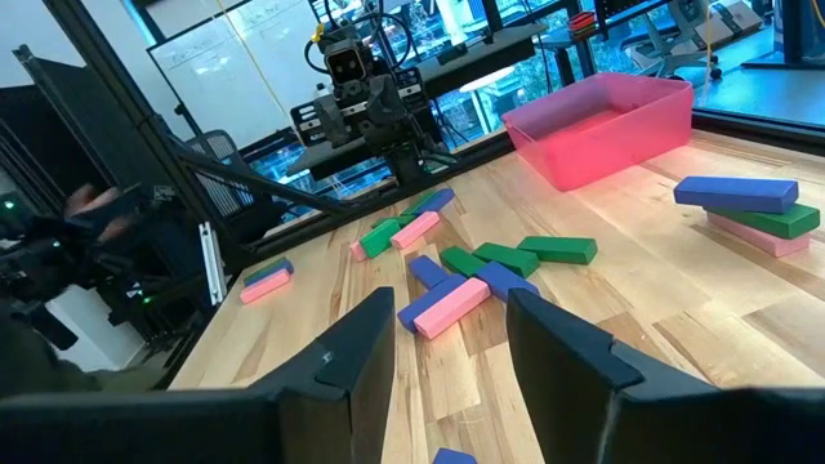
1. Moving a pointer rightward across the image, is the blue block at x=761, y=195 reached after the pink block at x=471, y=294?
Yes
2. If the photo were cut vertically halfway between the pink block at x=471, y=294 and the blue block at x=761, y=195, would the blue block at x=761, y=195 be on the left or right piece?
Right
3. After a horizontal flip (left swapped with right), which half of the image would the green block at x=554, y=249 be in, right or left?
Left
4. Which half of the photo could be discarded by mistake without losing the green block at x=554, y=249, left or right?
Left
